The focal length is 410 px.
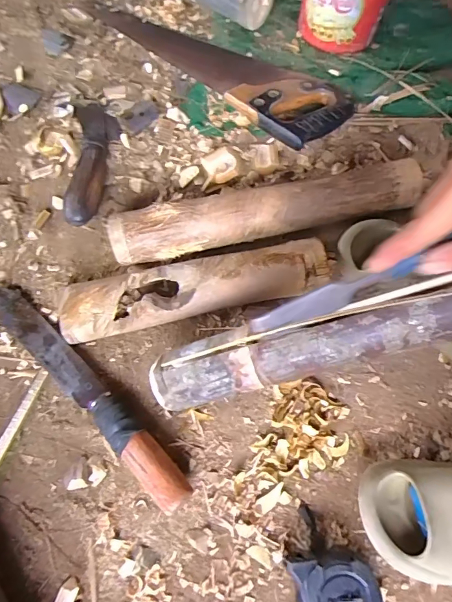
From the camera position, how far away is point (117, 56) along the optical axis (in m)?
0.658

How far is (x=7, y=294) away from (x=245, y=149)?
0.372 metres

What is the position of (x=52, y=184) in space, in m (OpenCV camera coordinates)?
(-0.243, -0.163, 0.578)

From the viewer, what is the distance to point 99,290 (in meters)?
0.469

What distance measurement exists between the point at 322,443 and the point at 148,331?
0.237 metres

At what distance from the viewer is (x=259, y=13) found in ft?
2.199

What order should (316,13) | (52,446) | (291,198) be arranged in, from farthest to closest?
1. (316,13)
2. (291,198)
3. (52,446)

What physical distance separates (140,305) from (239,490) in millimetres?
231

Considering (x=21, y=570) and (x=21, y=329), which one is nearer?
(x=21, y=570)

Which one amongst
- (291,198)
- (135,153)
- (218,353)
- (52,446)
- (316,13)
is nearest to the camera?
(218,353)

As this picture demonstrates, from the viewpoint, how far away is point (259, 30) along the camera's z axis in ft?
2.253

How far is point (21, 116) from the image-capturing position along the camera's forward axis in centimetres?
61.6

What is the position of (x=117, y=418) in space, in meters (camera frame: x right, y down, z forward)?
(-0.113, 0.123, 0.430)

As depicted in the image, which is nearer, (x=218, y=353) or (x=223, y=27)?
(x=218, y=353)

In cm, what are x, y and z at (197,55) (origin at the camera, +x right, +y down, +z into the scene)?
(-4.4, -38.2, 64.1)

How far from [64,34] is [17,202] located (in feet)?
1.054

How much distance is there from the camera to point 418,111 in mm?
608

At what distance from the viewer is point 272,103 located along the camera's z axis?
57.7 cm

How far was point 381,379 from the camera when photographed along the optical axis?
48.7cm

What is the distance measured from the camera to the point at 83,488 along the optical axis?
436mm

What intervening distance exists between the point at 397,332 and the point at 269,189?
0.250 m

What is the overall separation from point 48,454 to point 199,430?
0.165 meters
